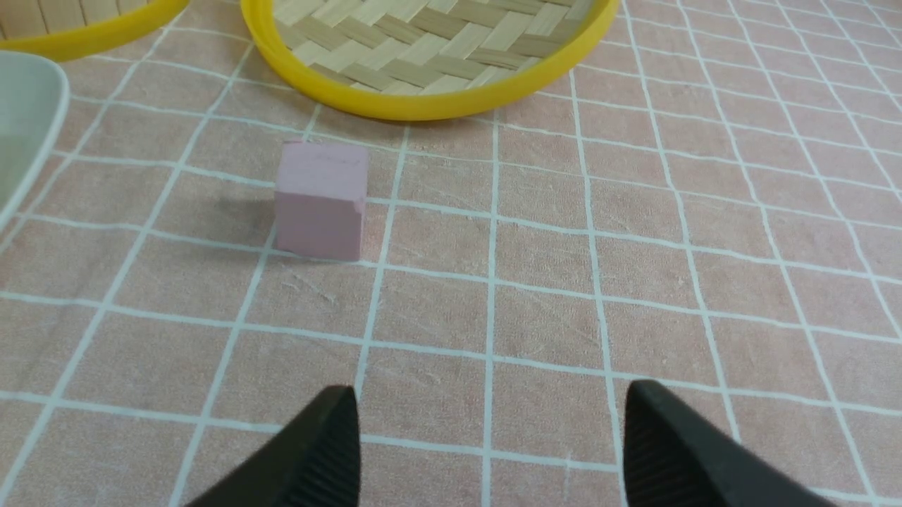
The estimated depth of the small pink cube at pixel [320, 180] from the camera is 25 cm.
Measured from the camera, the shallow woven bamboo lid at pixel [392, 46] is 37 cm away.
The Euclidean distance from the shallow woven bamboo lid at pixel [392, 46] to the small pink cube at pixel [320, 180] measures 15 cm.
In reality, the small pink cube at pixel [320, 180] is 3 cm wide.
